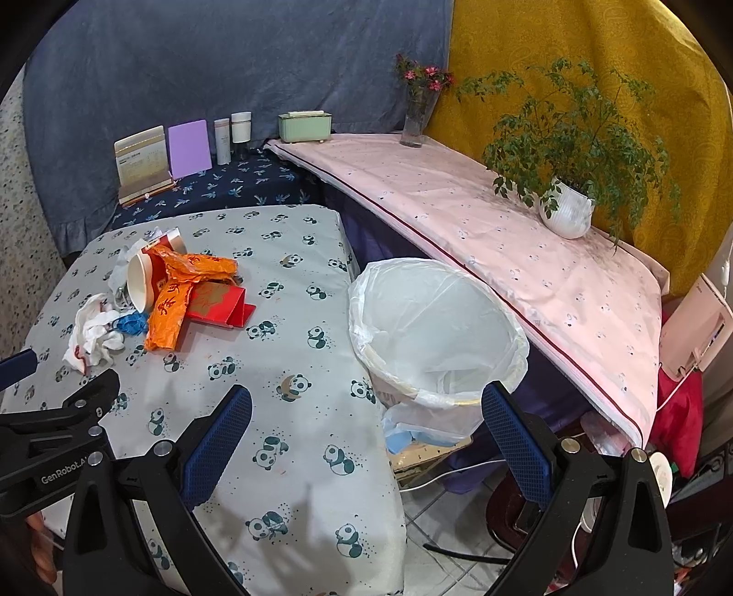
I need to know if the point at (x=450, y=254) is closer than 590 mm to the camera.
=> Yes.
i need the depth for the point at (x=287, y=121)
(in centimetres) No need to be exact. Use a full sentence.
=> The depth of the point at (x=287, y=121) is 82 cm.
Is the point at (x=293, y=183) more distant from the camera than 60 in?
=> No.
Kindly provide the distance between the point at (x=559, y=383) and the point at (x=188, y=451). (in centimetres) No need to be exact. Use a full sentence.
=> A string stretched from the point at (x=559, y=383) to the point at (x=188, y=451) would measure 65 cm.
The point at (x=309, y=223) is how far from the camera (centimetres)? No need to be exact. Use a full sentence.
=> The point at (x=309, y=223) sits 54 cm from the camera.
